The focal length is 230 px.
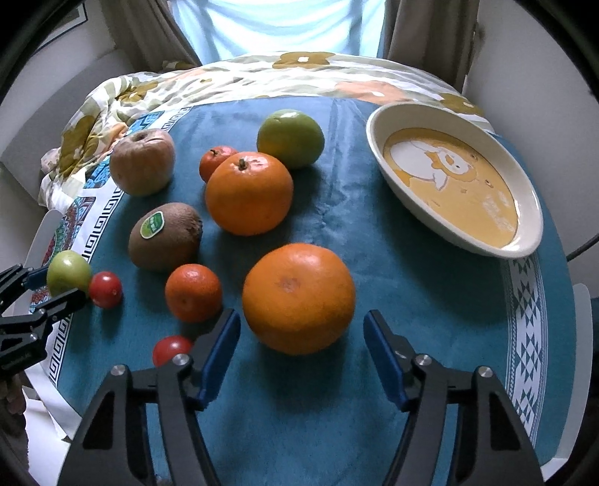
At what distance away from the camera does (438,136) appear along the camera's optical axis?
0.207 meters

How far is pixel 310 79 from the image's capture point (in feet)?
2.144

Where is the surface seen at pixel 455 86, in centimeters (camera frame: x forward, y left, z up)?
(81.2, -89.0, 96.3)

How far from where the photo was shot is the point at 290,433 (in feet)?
0.337

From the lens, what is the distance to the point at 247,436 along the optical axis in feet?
0.334

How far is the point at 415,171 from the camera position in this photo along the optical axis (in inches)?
7.10

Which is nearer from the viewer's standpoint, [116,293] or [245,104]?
[116,293]

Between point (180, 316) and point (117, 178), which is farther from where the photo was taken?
point (117, 178)

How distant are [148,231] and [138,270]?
0.169ft

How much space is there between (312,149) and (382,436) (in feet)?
0.673

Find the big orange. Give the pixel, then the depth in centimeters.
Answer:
(298,297), 9.7 centimeters

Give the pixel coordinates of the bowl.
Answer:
(524, 194)

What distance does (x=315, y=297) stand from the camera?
9.7cm

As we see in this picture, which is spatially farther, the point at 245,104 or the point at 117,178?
the point at 245,104

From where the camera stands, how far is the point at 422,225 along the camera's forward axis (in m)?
0.159

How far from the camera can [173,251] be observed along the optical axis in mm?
133

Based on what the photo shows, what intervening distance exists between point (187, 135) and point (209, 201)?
0.173 m

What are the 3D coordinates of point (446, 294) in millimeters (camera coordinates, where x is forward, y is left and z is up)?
(135, -102, -27)

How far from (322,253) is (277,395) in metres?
0.085
